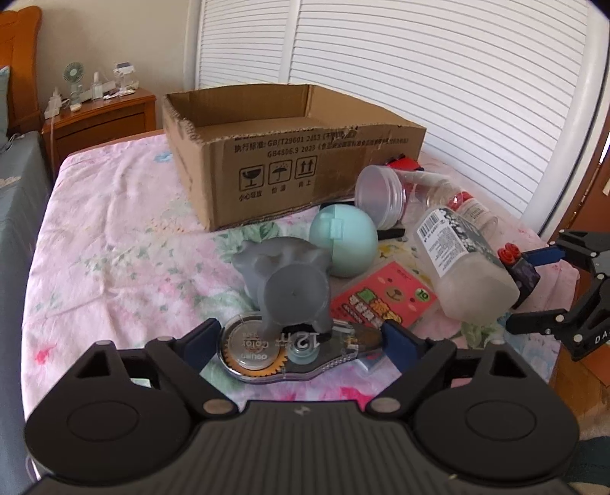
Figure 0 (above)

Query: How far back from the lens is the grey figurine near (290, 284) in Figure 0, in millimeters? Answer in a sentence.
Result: I'd say 123 mm.
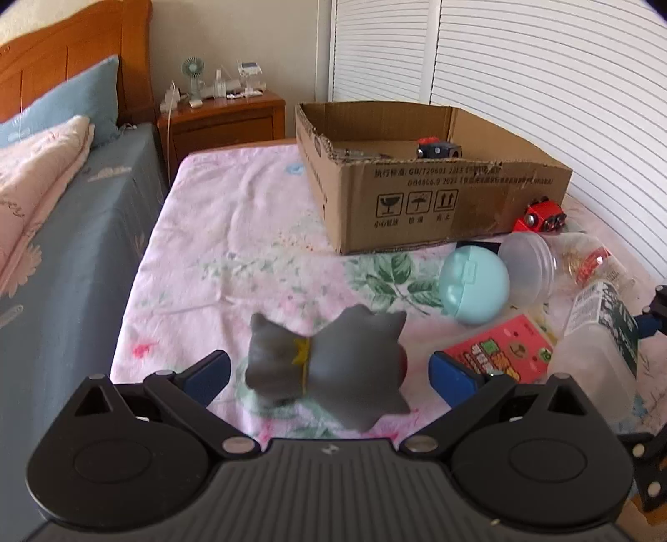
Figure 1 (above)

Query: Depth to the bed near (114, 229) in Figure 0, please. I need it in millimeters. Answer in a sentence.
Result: I'd estimate 205 mm.
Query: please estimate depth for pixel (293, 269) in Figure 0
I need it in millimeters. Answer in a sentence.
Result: The depth is 122 mm.
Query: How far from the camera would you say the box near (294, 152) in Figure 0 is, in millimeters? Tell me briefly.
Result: 209 mm.
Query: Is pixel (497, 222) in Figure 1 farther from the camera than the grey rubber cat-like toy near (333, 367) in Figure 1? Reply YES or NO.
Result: YES
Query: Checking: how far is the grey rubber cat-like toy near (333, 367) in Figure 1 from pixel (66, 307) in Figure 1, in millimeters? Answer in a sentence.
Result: They're about 386 mm apart.
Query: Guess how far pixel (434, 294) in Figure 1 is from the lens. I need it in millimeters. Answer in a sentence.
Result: It's roughly 213 mm from the lens.
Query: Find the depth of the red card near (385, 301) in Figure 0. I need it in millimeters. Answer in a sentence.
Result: The depth is 176 mm.
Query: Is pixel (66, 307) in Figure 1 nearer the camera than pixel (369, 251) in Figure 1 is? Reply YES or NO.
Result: NO
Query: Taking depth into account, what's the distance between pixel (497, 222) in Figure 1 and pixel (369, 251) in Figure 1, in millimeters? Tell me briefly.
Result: Best guess: 126 mm.
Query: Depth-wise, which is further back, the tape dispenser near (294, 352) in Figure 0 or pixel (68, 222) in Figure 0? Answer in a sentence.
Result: I think pixel (68, 222) in Figure 0.
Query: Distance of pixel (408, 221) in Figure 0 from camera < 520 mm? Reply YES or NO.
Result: YES
